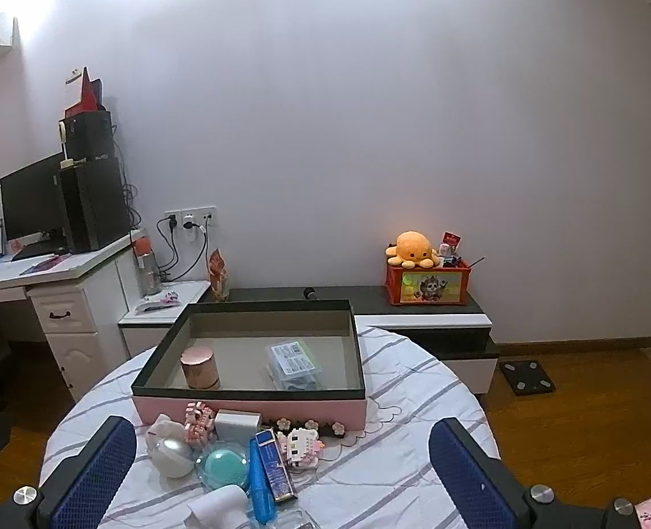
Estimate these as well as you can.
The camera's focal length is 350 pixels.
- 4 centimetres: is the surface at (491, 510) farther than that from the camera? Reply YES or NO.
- YES
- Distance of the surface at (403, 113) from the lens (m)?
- 1.37 metres
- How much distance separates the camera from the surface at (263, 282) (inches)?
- 62 inches
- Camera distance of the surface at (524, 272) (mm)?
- 1568 millimetres
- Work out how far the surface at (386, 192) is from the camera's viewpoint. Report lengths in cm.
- 147 centimetres
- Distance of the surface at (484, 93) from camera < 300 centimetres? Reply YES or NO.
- YES
